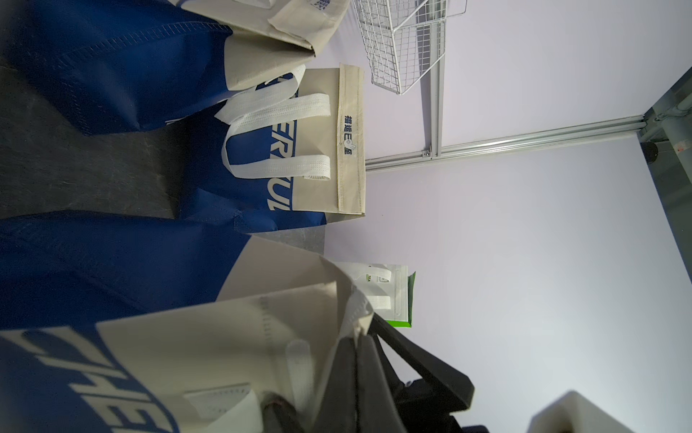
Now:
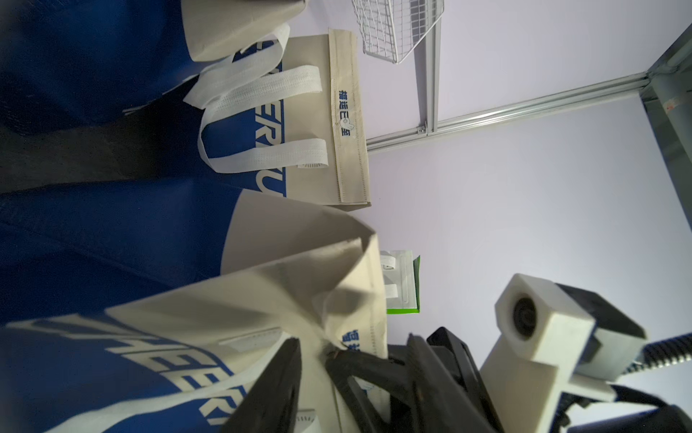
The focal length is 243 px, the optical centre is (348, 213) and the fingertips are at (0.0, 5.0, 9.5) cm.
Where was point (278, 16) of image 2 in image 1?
[295, 63]
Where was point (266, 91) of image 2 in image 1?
[282, 112]
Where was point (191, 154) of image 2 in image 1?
[215, 160]
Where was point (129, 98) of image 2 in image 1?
[174, 113]
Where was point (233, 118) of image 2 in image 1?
[253, 132]
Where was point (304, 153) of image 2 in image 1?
[310, 166]
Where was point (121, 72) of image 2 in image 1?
[172, 93]
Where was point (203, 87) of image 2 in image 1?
[232, 107]
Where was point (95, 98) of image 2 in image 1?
[148, 111]
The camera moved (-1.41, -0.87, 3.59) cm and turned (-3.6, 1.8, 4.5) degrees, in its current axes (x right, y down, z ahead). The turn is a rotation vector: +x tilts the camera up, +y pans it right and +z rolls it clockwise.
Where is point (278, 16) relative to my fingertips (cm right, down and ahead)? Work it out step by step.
Same point in image 1: (295, 63)
Lens distortion: small
Corrected for the turn = (295, 63) rotated by (3.6, -1.8, -4.5) degrees = (272, 45)
Parallax in y = 45 - 16 = 29 px
Pixels from centre = 45 - 213 = -168 px
Depth = (focal length × move down - pixels from centre × move ahead) / parallax = (243 × (-0.87) - (-168) × 3.59) / 29 = (-211.41 - (-603.12)) / 29 = 391.71 / 29 = 13.5 cm
Right of the camera ≈ -3.9 cm
Down from the camera ≈ -10.3 cm
From the fingertips = (right, down, depth) - fingertips = (-3.9, -10.3, 13.5) - (0.0, 5.0, 9.5) = (-3.9, -15.3, 4.0) cm
Would the fingertips close on that exact spot? no
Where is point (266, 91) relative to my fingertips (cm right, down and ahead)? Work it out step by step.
Same point in image 1: (282, 112)
Lens distortion: small
Corrected for the turn = (282, 112) rotated by (3.6, -1.8, -4.5) degrees = (263, 99)
Parallax in y = 99 - 91 = 8 px, too small to triangulate
Depth ≈ 25.5 cm
Right of the camera ≈ -8.7 cm
Down from the camera ≈ -12.0 cm
From the fingertips = (right, down, depth) - fingertips = (-8.7, -12.0, 25.5) - (0.0, 5.0, 9.5) = (-8.7, -17.0, 16.0) cm
Would the fingertips close on that exact spot? no
